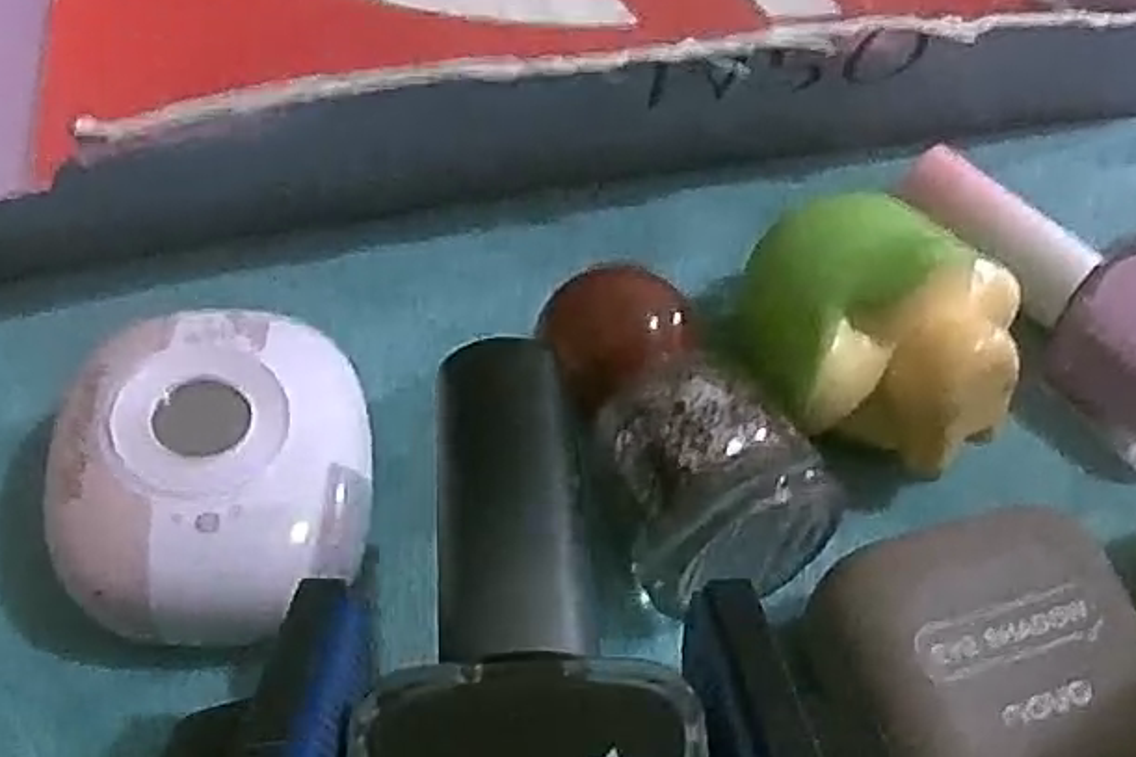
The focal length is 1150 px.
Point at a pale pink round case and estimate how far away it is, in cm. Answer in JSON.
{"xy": [209, 480], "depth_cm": 14.4}
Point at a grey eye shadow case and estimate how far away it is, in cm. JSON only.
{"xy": [995, 672], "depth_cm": 13.6}
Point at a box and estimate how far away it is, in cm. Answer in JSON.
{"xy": [1069, 77], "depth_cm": 23.3}
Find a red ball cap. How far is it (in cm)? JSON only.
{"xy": [620, 326], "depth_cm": 16.9}
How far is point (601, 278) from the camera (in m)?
0.176
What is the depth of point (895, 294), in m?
0.166
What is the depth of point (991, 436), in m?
0.172
